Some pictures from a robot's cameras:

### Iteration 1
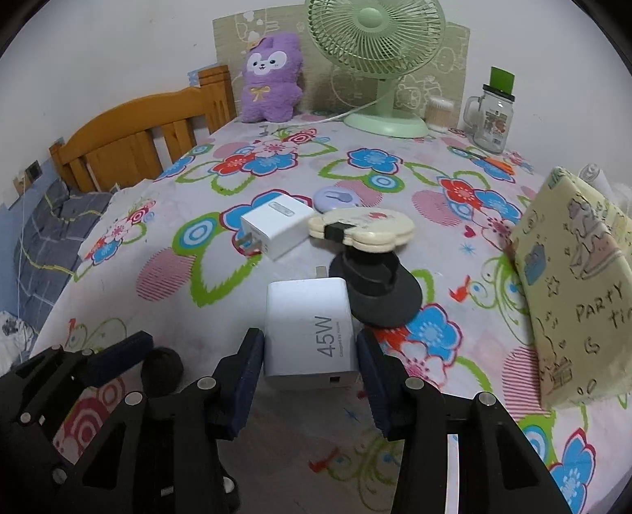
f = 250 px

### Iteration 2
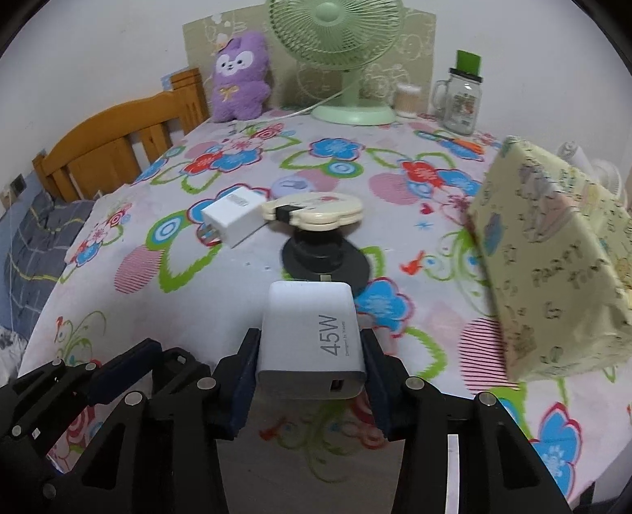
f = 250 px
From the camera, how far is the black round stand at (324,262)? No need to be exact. Roughly 169 mm.
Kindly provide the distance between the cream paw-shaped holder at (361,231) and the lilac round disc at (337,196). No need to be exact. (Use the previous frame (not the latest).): Roughly 81 mm.
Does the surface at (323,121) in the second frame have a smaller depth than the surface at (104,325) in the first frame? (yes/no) No.
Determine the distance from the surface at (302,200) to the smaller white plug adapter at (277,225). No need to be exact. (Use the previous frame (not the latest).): Roughly 74 mm.
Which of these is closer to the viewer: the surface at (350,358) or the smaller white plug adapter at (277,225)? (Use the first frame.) The surface at (350,358).
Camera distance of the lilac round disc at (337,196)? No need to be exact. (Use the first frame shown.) Roughly 231 mm.
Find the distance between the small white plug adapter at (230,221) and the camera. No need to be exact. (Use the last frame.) Roughly 183 mm.
